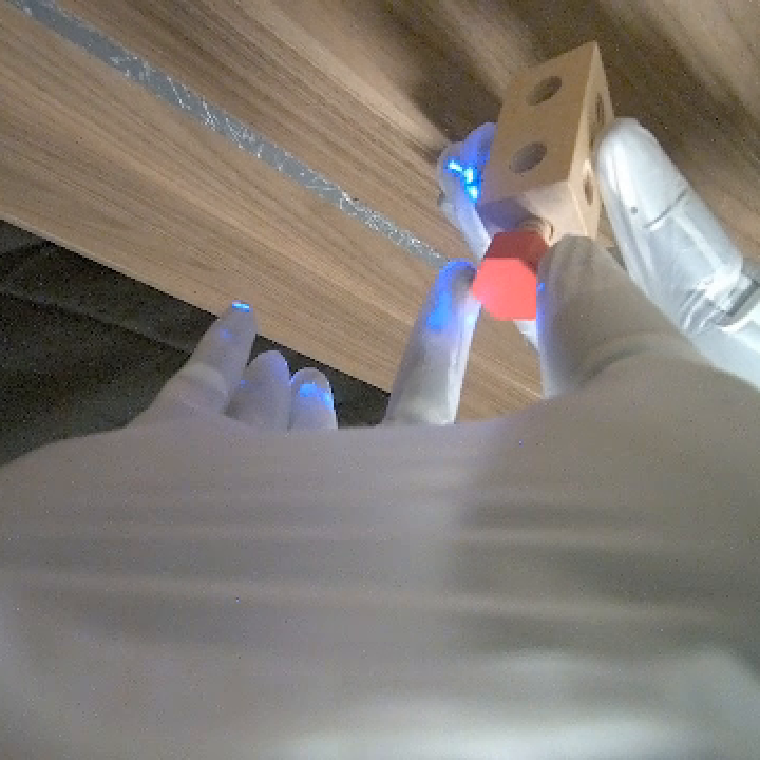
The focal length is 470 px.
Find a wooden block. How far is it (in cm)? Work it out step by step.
Position in the image: (556, 117)
Edge pixels: (496, 133), (595, 145)
Apparent span = √((595 − 496)² + (145 − 133)²) = 100 px
Physical span ≈ 3.5 cm
Distance from the camera = focal length × physical span ÷ apparent span = 470 × 3.5 ÷ 100 = 16.4 cm
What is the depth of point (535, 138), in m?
0.17
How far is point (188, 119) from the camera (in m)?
0.30
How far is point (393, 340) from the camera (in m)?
0.53
